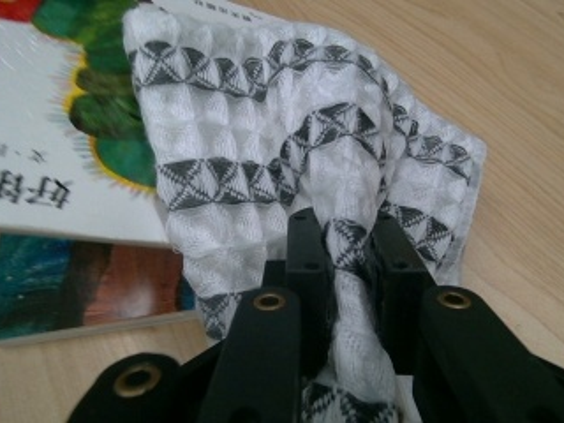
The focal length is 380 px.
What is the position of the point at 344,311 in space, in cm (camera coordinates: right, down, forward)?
(1.4, 2.2, 8.2)

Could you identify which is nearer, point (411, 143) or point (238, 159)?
point (238, 159)

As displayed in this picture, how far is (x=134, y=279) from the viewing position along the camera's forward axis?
6.10 inches

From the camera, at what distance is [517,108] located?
19.4cm

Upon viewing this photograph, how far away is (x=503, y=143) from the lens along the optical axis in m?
0.184

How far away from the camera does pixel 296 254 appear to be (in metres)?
0.081

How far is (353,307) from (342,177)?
32mm

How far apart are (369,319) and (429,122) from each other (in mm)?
82

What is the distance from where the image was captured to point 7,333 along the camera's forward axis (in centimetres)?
14.6

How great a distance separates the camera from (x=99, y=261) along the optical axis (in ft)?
0.522

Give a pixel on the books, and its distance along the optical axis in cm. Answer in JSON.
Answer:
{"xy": [41, 291], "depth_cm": 15.4}

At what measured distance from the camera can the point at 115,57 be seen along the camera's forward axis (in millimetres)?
139

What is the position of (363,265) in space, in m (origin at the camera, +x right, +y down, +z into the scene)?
(0.019, 0.013, 0.088)

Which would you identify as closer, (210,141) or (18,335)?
(210,141)

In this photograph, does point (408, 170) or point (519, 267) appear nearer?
point (408, 170)

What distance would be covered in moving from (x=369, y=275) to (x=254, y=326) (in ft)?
0.114

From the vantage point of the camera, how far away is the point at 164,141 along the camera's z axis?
3.99 inches

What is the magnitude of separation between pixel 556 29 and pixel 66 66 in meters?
0.265
